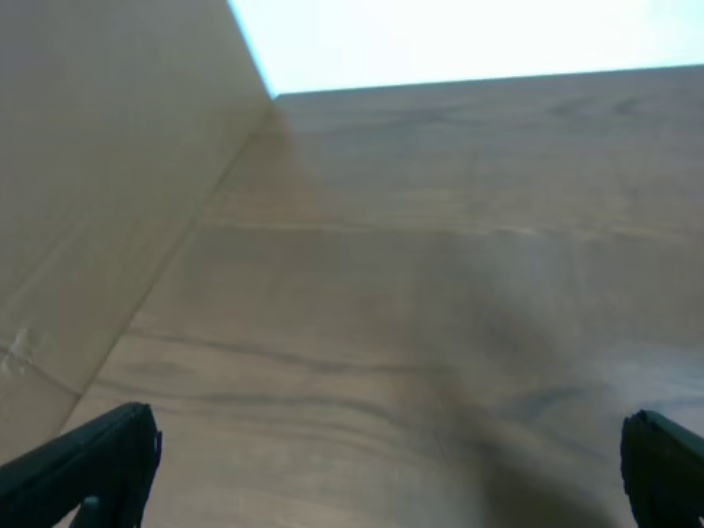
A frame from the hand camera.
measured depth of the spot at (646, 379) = 408 mm.
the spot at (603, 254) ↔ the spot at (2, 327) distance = 635 mm.
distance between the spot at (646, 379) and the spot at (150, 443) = 442 mm.
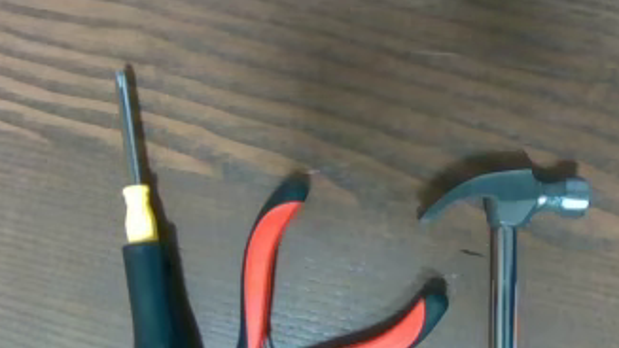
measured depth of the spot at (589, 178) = 248 mm.
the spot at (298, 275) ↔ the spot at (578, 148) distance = 128 mm.
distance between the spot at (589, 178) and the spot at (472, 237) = 55 mm.
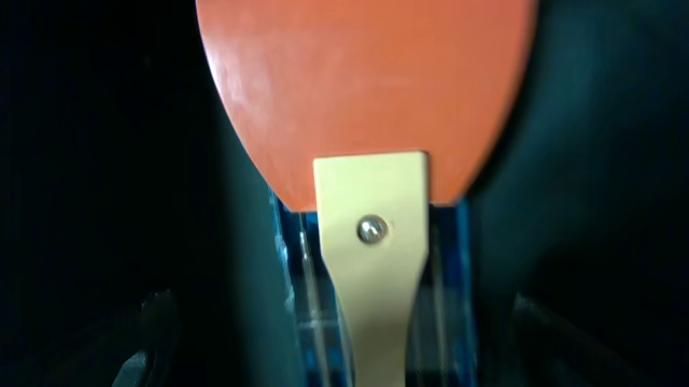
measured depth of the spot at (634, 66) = 128 mm.
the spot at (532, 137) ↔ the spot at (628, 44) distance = 46 mm.
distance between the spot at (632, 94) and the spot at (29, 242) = 210 mm.
